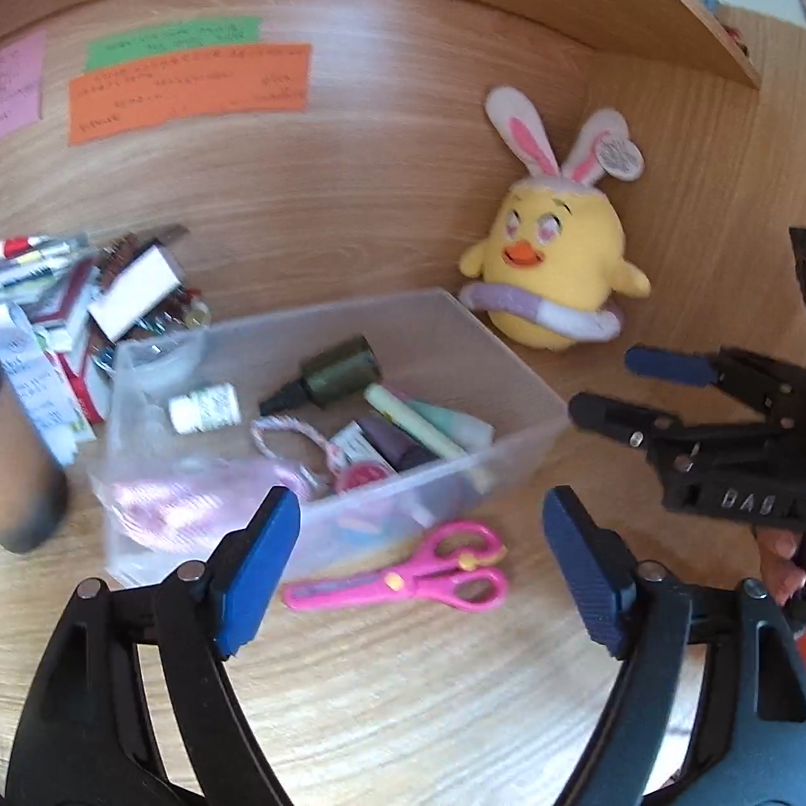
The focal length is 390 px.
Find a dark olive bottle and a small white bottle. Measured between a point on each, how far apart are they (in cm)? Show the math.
Dark olive bottle: at (337, 373), depth ≈ 27.5 cm
Small white bottle: at (203, 408), depth ≈ 24.2 cm
Offset in the image plane ≈ 9.5 cm
Depth offset = 27.5 - 24.2 = 3.3 cm
Distance = √(offset in the image plane² + depth offset²) = √(9.5² + 3.3²) = 10.1 cm
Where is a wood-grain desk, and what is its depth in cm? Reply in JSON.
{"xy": [422, 680], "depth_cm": 16.5}
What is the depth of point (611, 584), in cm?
6.6
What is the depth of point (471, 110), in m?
0.32
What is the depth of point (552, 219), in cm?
32.2
